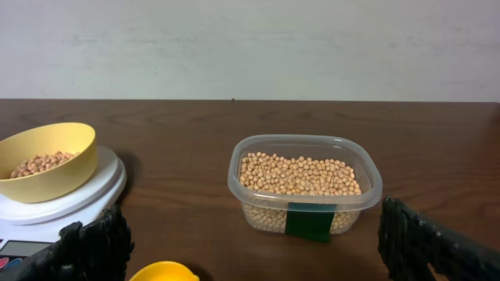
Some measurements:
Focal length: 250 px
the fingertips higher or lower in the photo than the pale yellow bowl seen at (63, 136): lower
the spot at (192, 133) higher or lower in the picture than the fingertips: higher
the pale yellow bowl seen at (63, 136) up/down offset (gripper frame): 3 in down
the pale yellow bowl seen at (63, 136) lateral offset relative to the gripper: 10 in left
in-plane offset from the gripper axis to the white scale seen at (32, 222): 9 in left, then 5 in down
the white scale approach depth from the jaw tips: 5 in
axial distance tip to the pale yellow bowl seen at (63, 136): 9 in
